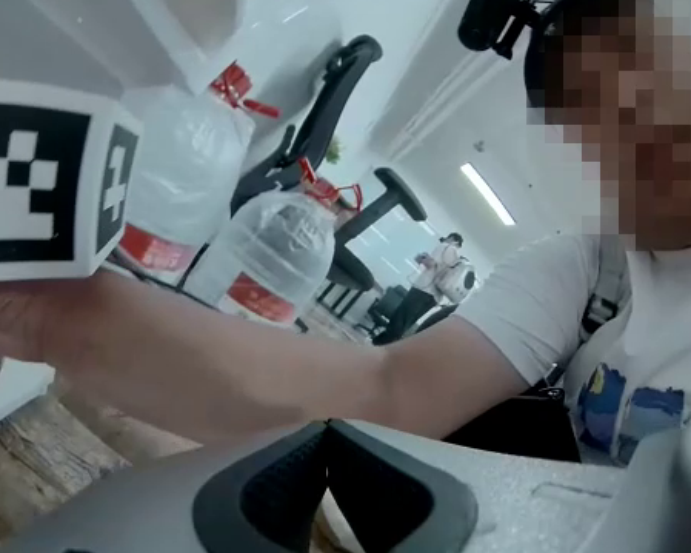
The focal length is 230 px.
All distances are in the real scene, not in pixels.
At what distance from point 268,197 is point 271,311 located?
226 mm

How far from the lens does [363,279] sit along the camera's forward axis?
2.639 ft

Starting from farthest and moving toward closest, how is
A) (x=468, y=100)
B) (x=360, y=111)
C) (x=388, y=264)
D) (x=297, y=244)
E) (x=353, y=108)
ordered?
1. (x=388, y=264)
2. (x=468, y=100)
3. (x=360, y=111)
4. (x=353, y=108)
5. (x=297, y=244)

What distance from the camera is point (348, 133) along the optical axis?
209.6cm

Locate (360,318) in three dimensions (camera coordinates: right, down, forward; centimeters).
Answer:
(22.8, 60.5, 336.2)

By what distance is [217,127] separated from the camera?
0.264 meters

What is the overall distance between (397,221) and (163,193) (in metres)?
4.159

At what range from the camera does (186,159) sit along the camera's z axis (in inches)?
9.39

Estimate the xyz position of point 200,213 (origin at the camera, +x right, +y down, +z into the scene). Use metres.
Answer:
(-0.204, -0.094, 0.296)

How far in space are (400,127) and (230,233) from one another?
3.714 m

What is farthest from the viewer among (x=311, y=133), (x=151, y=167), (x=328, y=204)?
(x=311, y=133)

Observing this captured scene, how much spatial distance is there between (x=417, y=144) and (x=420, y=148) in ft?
0.406

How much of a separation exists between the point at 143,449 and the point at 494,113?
397.7 centimetres

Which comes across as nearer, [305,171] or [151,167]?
[151,167]

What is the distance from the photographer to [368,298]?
3.447 meters

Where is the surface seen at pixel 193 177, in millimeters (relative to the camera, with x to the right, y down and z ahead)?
(-192, -131, 257)

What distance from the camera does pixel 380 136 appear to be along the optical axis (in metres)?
3.672

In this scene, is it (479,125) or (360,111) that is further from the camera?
(479,125)

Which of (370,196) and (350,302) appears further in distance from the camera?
(370,196)

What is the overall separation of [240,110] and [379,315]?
3.171 meters

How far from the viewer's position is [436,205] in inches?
166.22

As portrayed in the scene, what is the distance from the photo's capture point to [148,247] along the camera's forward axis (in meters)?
0.248

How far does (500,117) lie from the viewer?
2501 millimetres
